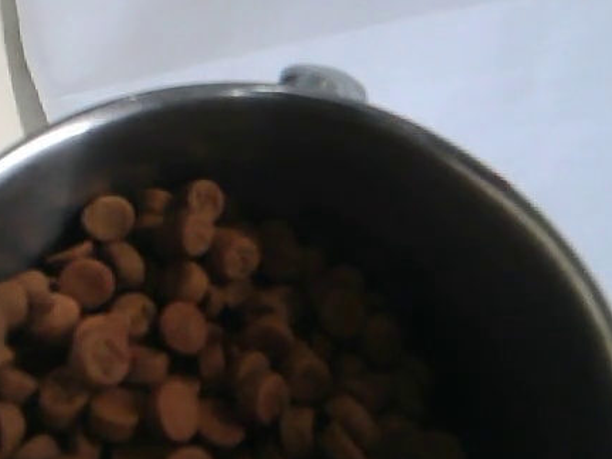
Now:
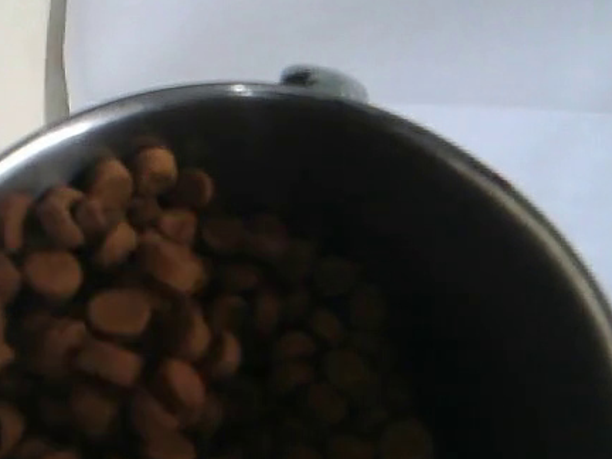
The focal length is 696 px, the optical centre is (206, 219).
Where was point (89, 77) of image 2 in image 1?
[55, 77]
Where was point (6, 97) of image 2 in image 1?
out of view
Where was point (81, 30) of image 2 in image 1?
[35, 28]
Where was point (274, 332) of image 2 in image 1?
moved
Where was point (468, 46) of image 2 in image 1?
out of view
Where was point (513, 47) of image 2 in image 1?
out of view
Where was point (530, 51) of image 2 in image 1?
out of view
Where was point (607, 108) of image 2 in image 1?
out of view
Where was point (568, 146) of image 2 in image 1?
[538, 33]
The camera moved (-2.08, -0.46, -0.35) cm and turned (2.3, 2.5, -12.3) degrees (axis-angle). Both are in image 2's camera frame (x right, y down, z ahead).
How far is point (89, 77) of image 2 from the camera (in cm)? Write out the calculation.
In image 1: (55, 77)
Lens distortion: small
With the camera's turn undone = (55, 77) rotated by (-2.3, -2.5, 12.3) degrees = (55, 72)
Shift in x = 55 - 89 = -34 px
Pixels from centre = 55 - 206 = -151 px
Depth = (focal length · move right - pixels from centre · move ahead) / shift = (696 · (-2.08) - (-151) · (-0.35)) / (-34) = (-1447.68 - 52.85) / (-34) = -1500.53 / (-34) = 44.1 cm
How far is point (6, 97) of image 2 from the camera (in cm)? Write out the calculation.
In image 1: out of view, so can't triangulate
Depth ≈ 41.6 cm
